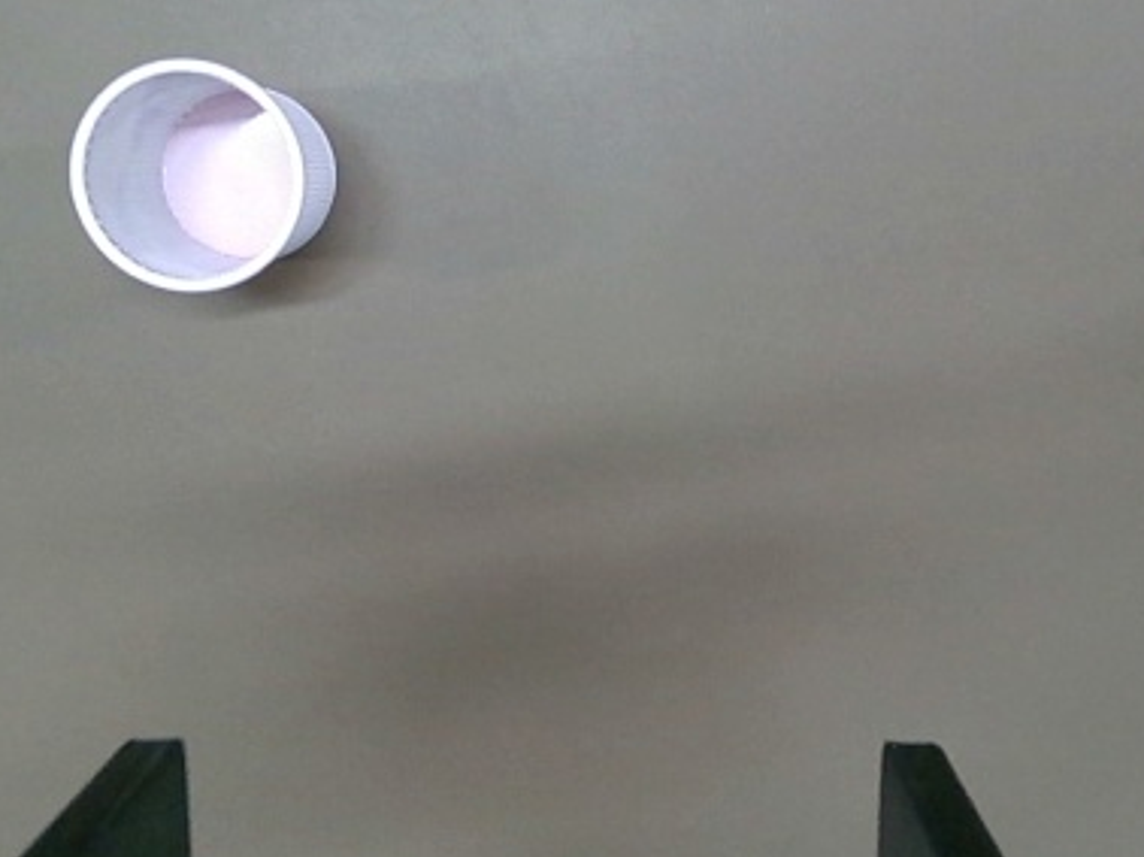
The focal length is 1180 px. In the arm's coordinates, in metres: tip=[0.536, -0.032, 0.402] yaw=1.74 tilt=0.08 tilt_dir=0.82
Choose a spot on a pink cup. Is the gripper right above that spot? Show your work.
Pink cup: pixel (201, 174)
Going straight down, the gripper lands at: (551, 330)
Gap right in the image ≈ -0.158 m
Gap up in the image ≈ 0.079 m
Image right, in the arm's axes = (cos(yaw), sin(yaw)) = (cos(1.74), sin(1.74)) = (-0.168, 0.986)
Image up, in the arm's axes = (-sin(yaw), cos(yaw)) = (-0.986, -0.168)
Move = gap right × image right + gap up × image up = -0.158 × (-0.168, 0.986) + 0.079 × (-0.986, -0.168) = (-0.051, -0.169) m
Goal = tip + move = (0.536, -0.032) + (-0.051, -0.169) = (0.485, -0.201) m
Distance to move = √((-0.051)² + (-0.169)²) = 0.177 m
Lined up (within 0.02 m)? 0.177 ≥ 0.02, so no
